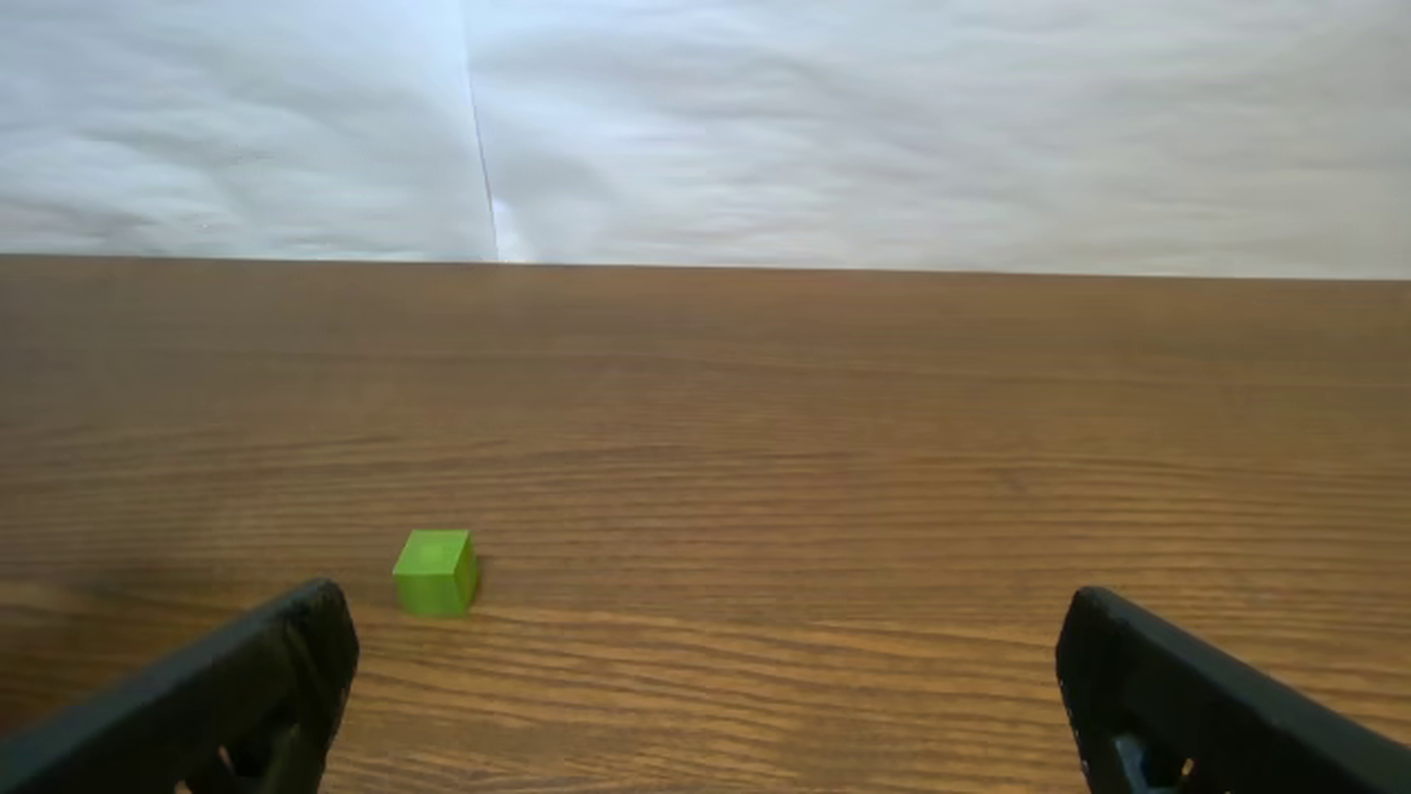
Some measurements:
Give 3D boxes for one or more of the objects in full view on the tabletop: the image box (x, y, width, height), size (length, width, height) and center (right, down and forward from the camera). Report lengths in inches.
1. green cube: [392, 529, 86, 86], [1.2, 1.0, 1.0], [-4.6, 3.1, 12.6] in

